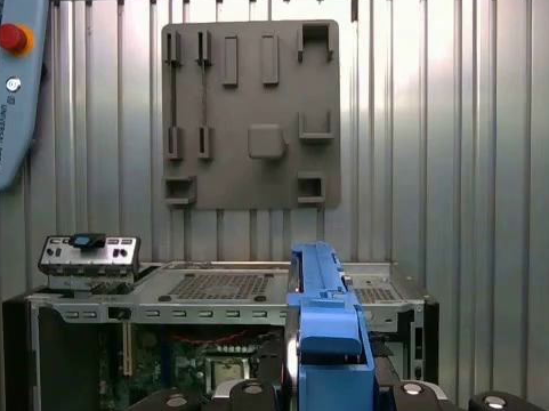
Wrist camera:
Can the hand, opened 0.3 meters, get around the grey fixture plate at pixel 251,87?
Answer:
Yes.
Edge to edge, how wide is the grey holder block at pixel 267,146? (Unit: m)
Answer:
Maybe 0.031 meters.
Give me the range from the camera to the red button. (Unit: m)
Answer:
I'd say 0.486 meters.
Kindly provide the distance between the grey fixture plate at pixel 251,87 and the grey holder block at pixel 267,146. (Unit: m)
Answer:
Roughly 0.158 meters in a straight line.
